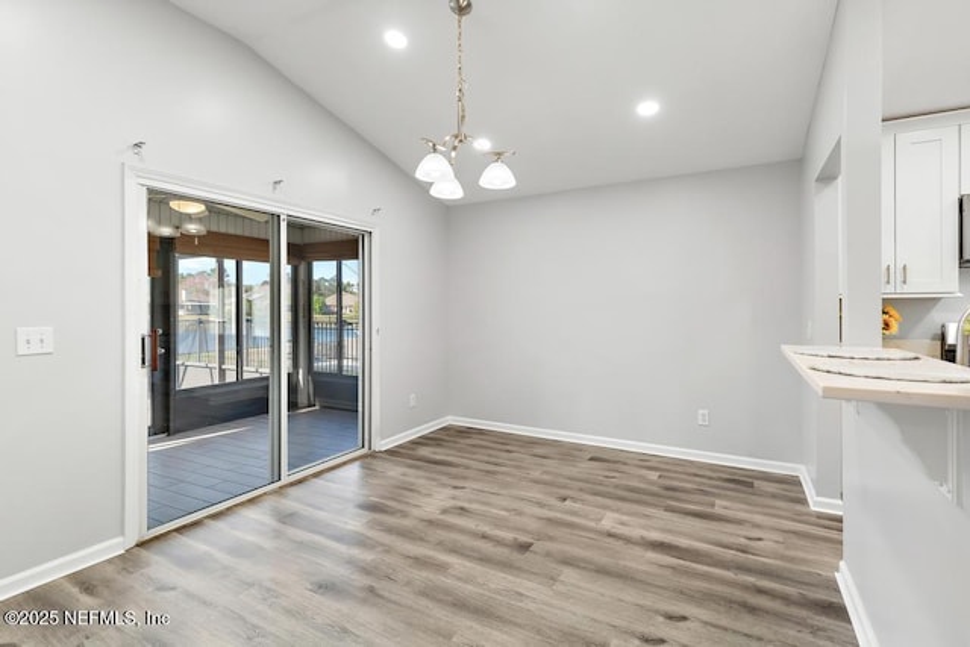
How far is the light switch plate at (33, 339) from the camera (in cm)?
228.3
